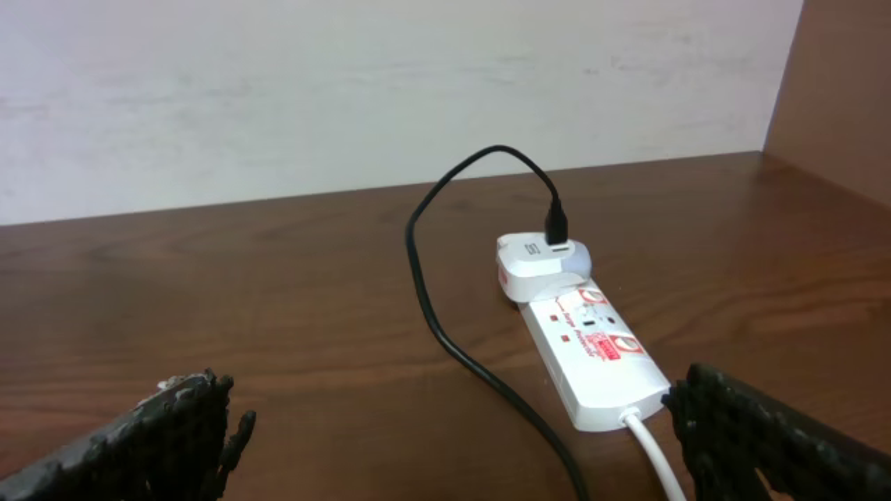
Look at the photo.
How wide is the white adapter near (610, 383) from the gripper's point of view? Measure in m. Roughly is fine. 0.07 m
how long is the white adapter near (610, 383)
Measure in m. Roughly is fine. 0.15 m
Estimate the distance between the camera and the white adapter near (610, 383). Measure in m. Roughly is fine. 0.28 m
